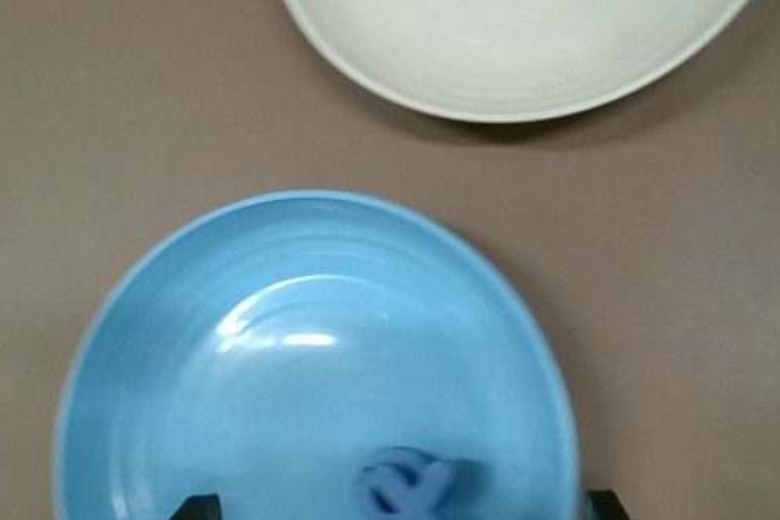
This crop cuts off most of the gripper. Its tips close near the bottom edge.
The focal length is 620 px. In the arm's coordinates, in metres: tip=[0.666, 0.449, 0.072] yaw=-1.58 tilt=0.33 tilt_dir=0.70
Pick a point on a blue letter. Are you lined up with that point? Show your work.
Blue letter: pixel (409, 503)
Going straight down, the gripper lands at: (449, 463)
Offset right in the image ≈ -0.014 m
Offset up in the image ≈ -0.014 m
Image right, in the arm's axes = (cos(yaw), sin(yaw)) = (cos(-1.58), sin(-1.58)) = (-0.009, -1.000)
Image up, in the arm's axes = (-sin(yaw), cos(yaw)) = (1.000, -0.009)
Move = offset right × image right + offset up × image up = -0.014 × (-0.009, -1.000) + (-0.014) × (1.000, -0.009) = (-0.014, 0.014) m
Target = tip + move = (0.666, 0.449) + (-0.014, 0.014) = (0.652, 0.463) m
Distance to move = √((-0.014)² + 0.014²) = 0.01980 m
Lined up (within 0.02 m)? 0.01980 < 0.02, so yes
